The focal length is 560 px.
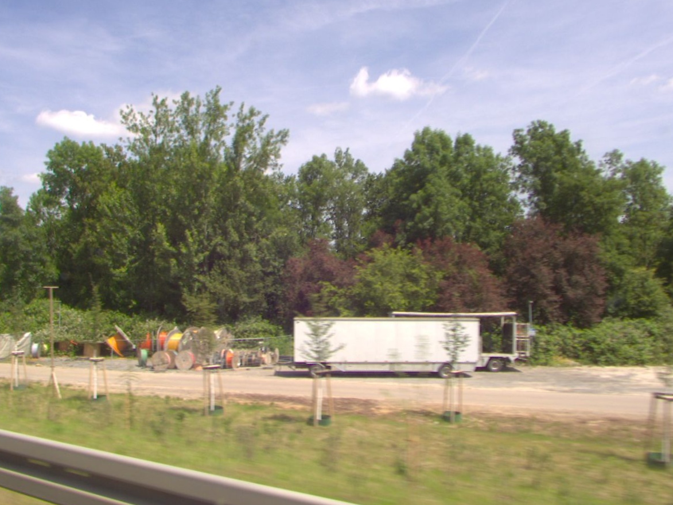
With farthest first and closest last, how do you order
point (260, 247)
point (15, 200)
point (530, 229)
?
point (15, 200)
point (260, 247)
point (530, 229)

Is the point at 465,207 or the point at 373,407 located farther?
the point at 465,207

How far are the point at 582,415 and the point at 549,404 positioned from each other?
1734mm

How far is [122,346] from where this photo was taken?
42158 mm

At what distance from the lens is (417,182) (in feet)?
164

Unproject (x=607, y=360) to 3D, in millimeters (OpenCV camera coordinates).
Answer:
(17724, 6848, 37688)

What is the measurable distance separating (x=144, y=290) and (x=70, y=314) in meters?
6.56

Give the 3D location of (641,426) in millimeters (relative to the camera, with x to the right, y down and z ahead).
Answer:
(11285, 6220, 21182)

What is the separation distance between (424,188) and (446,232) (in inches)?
156

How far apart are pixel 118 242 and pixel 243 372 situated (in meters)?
18.7

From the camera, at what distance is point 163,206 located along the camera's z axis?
4894 cm

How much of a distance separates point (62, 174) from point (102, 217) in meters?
12.8

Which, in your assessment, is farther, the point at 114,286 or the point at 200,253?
the point at 114,286

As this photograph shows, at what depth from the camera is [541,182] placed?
51.1m

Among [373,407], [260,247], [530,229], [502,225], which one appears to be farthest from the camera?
[502,225]

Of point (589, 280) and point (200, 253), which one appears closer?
point (589, 280)

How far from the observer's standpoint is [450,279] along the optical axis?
37802 mm

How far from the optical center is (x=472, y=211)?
4796cm

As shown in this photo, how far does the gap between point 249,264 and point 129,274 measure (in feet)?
34.3

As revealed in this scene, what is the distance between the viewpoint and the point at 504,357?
34880mm

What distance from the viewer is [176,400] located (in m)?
23.1

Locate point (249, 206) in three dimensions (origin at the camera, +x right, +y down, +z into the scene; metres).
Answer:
(-6.93, -3.47, 44.64)

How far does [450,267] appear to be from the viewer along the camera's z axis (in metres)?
39.0
